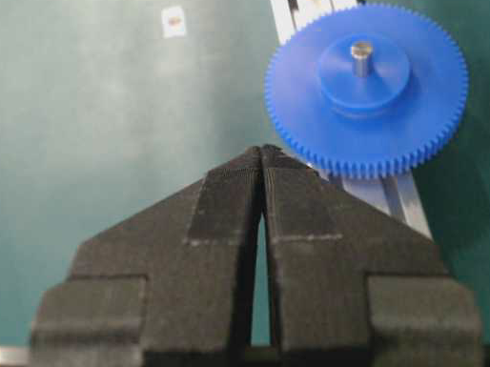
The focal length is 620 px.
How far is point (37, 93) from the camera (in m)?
0.484
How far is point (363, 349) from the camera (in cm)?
7.5
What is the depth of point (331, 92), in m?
0.361
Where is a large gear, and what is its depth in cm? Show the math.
Position in the image: (377, 123)
Endpoints: (269, 116), (465, 67)
Apparent span = √((465 − 269)² + (116 − 67)²) = 202 px
Physical span ≈ 11.9 cm
Depth = focal length × physical span / apparent span = 620 × 11.9 / 202 = 36.5 cm
